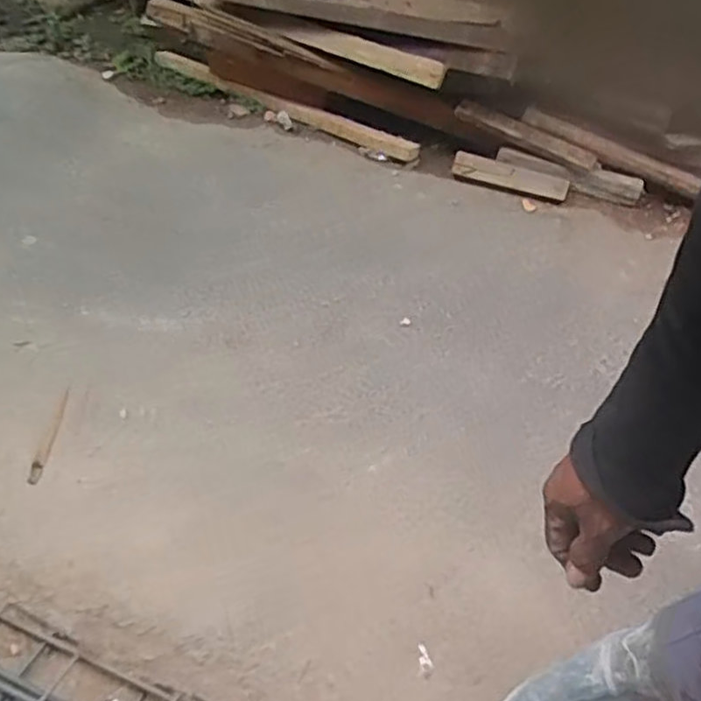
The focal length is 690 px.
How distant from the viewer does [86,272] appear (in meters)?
1.419

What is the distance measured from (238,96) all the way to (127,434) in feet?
3.162

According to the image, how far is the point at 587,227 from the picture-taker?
145.5 centimetres

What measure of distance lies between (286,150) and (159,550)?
946 millimetres

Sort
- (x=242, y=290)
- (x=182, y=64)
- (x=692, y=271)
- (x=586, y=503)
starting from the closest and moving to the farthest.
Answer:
(x=692, y=271)
(x=586, y=503)
(x=242, y=290)
(x=182, y=64)

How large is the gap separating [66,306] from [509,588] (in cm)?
92.6

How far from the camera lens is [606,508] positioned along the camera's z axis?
0.478 metres

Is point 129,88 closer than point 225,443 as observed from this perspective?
No

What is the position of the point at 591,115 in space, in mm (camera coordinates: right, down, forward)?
(536, -523, 1466)

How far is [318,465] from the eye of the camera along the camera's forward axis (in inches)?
45.15

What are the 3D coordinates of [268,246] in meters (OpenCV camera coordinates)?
(-0.172, -0.221, 1.433)

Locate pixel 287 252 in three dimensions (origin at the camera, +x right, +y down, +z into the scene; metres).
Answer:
(-0.131, -0.207, 1.426)

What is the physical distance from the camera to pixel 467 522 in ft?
3.547

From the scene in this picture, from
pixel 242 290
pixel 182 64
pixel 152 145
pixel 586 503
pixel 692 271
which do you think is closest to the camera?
pixel 692 271

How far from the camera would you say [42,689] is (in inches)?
37.51

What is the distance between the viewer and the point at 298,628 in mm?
1005

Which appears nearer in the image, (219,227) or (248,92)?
(219,227)

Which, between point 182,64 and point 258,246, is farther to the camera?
point 182,64

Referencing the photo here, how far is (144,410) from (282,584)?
383mm

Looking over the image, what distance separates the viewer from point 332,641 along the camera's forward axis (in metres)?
0.994

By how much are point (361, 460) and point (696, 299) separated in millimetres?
774

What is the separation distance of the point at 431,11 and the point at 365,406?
0.899m

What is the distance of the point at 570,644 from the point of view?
0.984 metres
